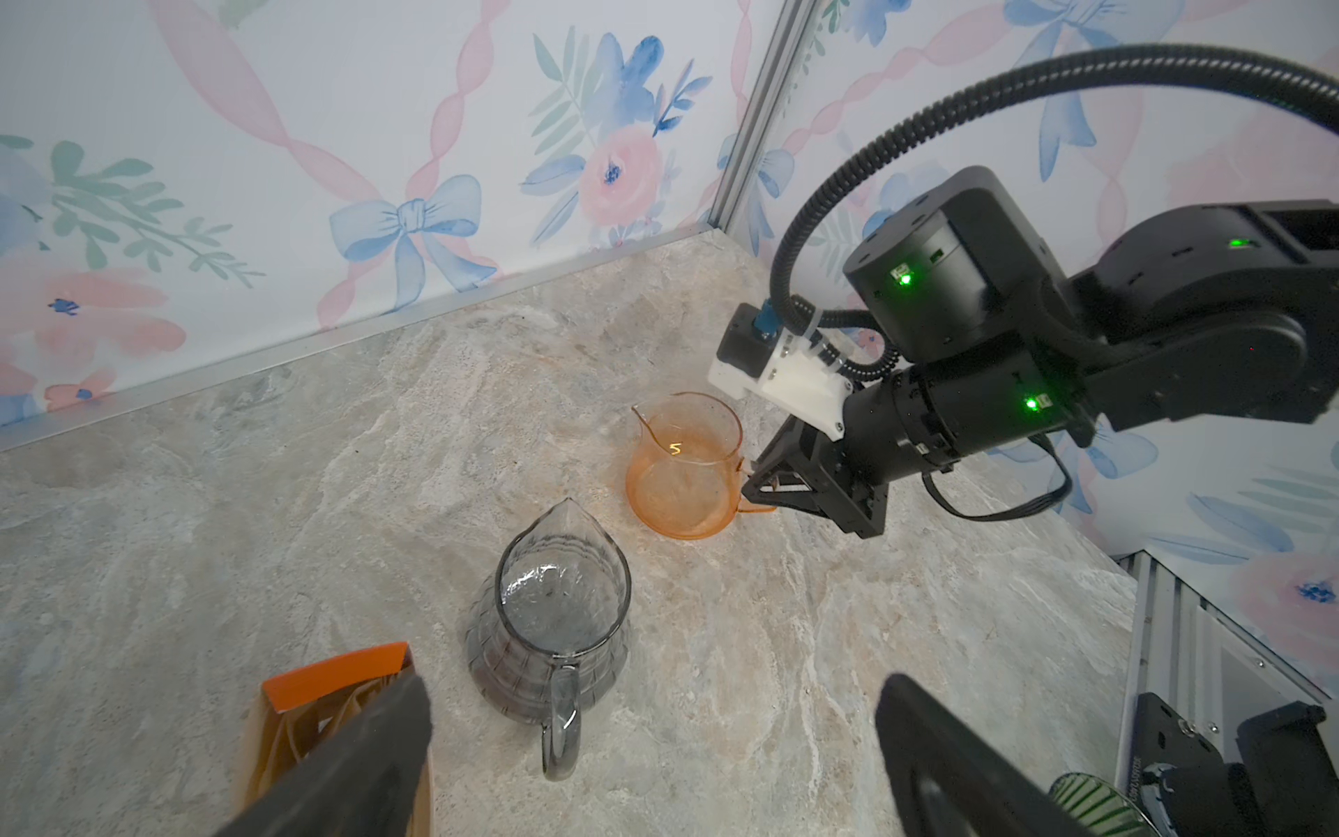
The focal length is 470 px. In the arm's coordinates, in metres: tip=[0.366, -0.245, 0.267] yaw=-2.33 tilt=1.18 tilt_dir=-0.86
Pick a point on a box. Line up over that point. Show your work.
Box: at (314, 699)
Going straight down, the gripper lands at: (548, 805)
Gap right in the picture ≈ -0.110 m
Gap up in the picture ≈ 0.026 m
Picture right, in the arm's axes = (cos(yaw), sin(yaw)) = (cos(-2.33), sin(-2.33)) = (-0.688, -0.725)
Picture up, in the arm's axes = (-sin(yaw), cos(yaw)) = (0.725, -0.688)
Move = gap right × picture right + gap up × picture up = -0.110 × (-0.688, -0.725) + 0.026 × (0.725, -0.688) = (0.095, 0.062) m
New position = tip + move = (0.366, -0.245) + (0.095, 0.062) = (0.461, -0.183) m
Distance to move = √(0.095² + 0.062²) = 0.113 m
Already lined up (within 0.02 m)? 0.113 ≥ 0.02, so no
